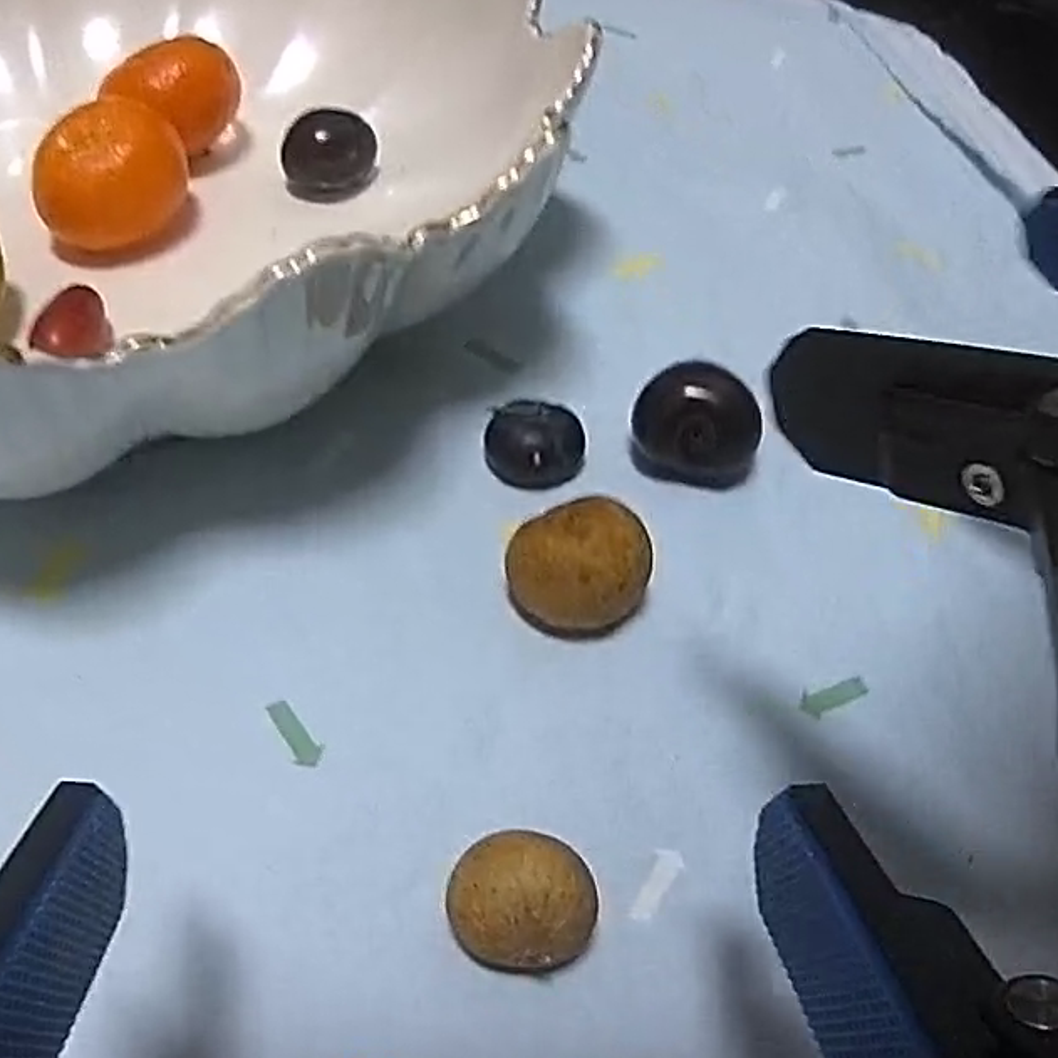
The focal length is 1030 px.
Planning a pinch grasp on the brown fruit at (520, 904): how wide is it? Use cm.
About 2.3 centimetres
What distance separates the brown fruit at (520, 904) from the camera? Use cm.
About 14.6 centimetres
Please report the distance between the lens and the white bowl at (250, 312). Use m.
About 0.163 metres
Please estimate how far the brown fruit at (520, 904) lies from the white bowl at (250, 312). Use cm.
About 10.2 centimetres
